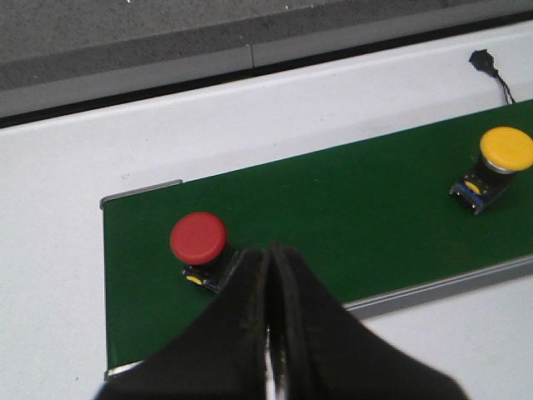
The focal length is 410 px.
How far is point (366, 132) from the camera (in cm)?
48.5
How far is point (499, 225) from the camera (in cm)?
34.4
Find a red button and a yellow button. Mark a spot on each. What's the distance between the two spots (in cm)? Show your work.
Red button: at (198, 233), depth ~ 30.5 cm
Yellow button: at (505, 146), depth ~ 31.5 cm
Difference in the image plane ~ 24.3 cm
Depth difference = 31.5 - 30.5 = 1.0 cm
Distance = sqrt(difference in the image plane**2 + depth difference**2) = sqrt(24.3**2 + 1.0**2) = 24.3 cm
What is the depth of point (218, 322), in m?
0.077
